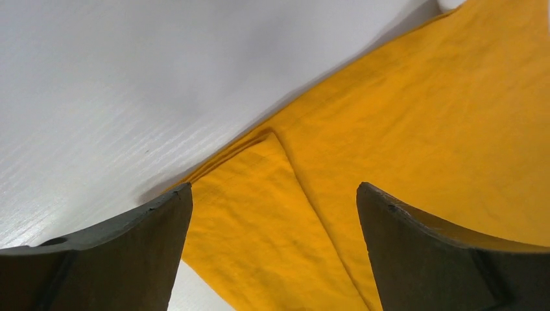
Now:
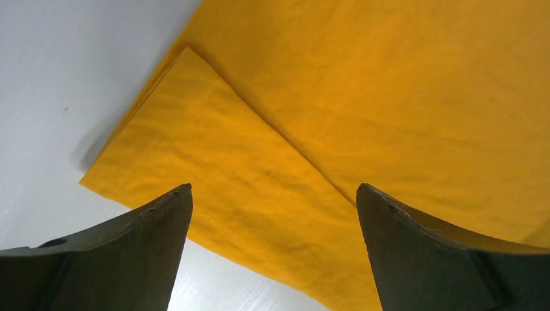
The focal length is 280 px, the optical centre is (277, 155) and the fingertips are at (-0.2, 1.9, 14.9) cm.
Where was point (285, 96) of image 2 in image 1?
[330, 185]
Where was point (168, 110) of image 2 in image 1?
[236, 175]
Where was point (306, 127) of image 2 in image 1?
[338, 212]
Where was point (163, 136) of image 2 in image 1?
[223, 195]
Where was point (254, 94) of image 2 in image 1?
[307, 178]
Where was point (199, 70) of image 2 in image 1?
[274, 151]
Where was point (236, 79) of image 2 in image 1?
[299, 164]
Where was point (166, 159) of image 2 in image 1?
[218, 214]
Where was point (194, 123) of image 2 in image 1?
[252, 190]
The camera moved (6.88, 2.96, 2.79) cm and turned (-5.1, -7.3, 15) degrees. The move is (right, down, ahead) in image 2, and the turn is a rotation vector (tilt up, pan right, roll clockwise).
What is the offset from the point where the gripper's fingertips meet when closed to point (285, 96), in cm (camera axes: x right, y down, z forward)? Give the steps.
In image 1: (330, 185)
Lens distortion: small
Without the rotation = (330, 185) rotated by (5.1, 7.3, -15) degrees = (370, 141)
Disparity in x = 370 - 285 = 85 px
Pixels from centre = 370 - 277 = 93 px
Depth = (focal length * move right - pixels from centre * move ahead) / disparity = (280 * 6.88 - 93 * 2.79) / 85 = (1926.4 - 259.47) / 85 = 1666.93 / 85 = 19.6 cm
Right of the camera = (x - centre x) * depth / focal length = (285 - 277) * 19.6 / 280 = 0.6 cm
Down from the camera = (y - centre y) * depth / focal length = (96 - 155) * 19.6 / 280 = -4.1 cm
From the fingertips = (right, down, depth) - fingertips = (0.6, -4.1, 19.6) - (-0.2, 1.9, 14.9) = (0.8, -6.0, 4.7) cm
Is that point where the fingertips would close? no
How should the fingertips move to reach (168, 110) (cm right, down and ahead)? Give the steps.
In image 1: (236, 175)
Lens distortion: small
Without the rotation = (236, 175) rotated by (5.1, 7.3, -15) degrees = (275, 155)
Disparity in x = 275 - 168 = 107 px
Pixels from centre = 275 - 277 = -2 px
Depth = (focal length * move right - pixels from centre * move ahead) / disparity = (280 * 6.88 - (-2) * 2.79) / 107 = (1926.4 - (-5.58)) / 107 = 1931.98 / 107 = 18.1 cm
Right of the camera = (x - centre x) * depth / focal length = (168 - 277) * 18.1 / 280 = -7.0 cm
Down from the camera = (y - centre y) * depth / focal length = (110 - 155) * 18.1 / 280 = -2.9 cm
From the fingertips = (right, down, depth) - fingertips = (-7.0, -2.9, 18.1) - (-0.2, 1.9, 14.9) = (-6.8, -4.8, 3.2) cm
Is that point where the fingertips would close? no
